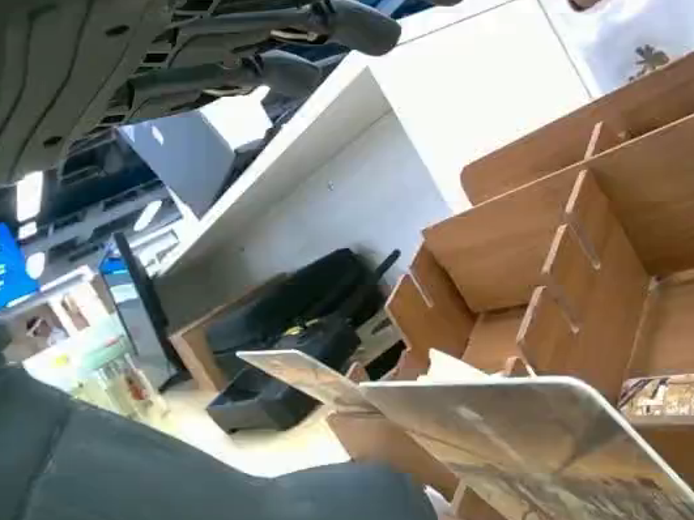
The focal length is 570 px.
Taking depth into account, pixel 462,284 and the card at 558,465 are 20.8 centimetres apart.
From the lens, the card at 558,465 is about 8.2 centimetres away.
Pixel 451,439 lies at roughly 9.9 centimetres from the camera.
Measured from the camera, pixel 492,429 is 8.5 centimetres away.
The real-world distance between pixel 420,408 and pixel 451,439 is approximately 0.9 centimetres.
